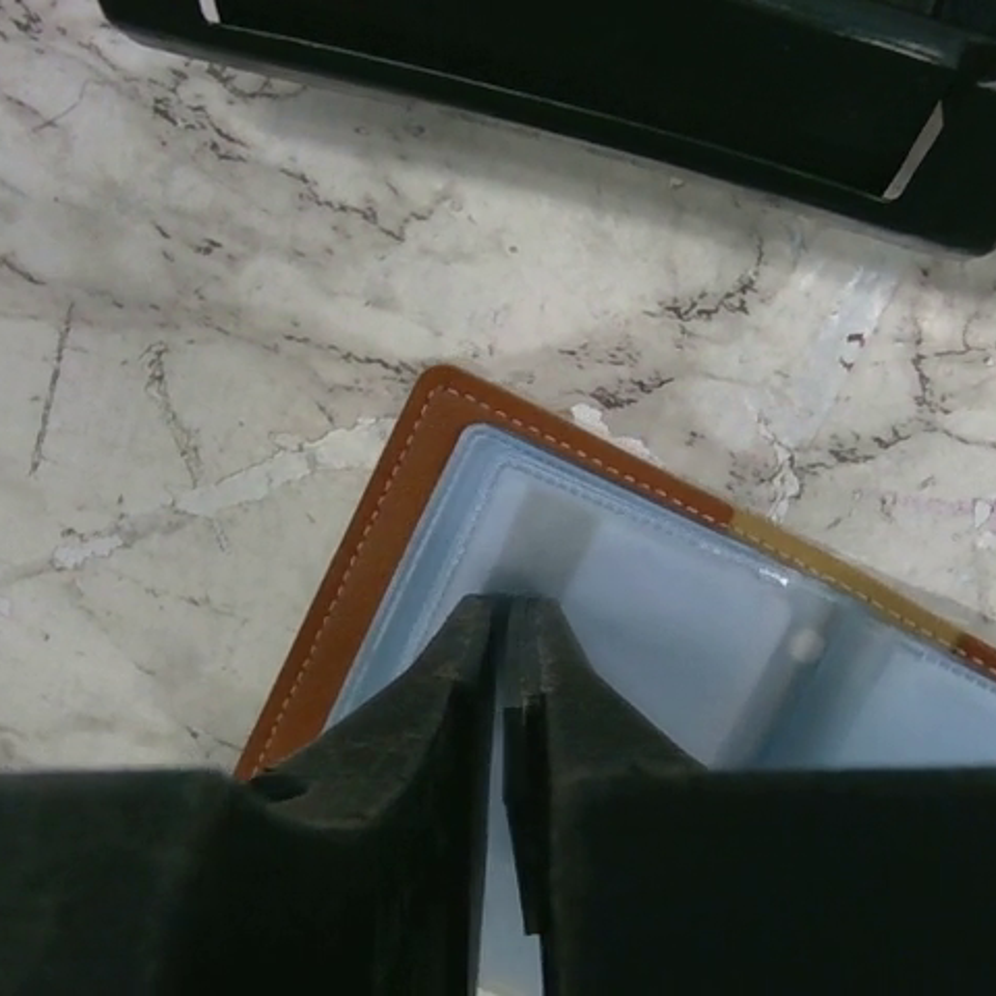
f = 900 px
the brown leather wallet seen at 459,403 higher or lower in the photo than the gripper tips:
Higher.
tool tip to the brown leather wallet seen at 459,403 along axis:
3.1 centimetres.
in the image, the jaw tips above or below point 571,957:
Above.
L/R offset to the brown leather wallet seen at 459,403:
0.8 centimetres to the left.
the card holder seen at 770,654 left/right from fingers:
4.6 centimetres to the right.
